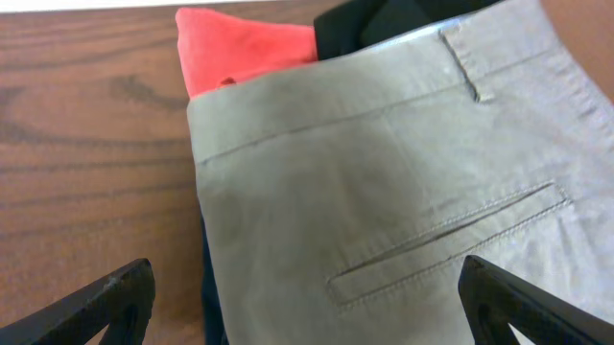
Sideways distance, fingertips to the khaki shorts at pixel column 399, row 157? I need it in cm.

Right by 4.8cm.

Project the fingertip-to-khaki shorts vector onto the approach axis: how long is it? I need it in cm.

About 7.4cm.

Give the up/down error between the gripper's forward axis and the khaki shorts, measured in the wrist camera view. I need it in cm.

Up by 1.2cm.

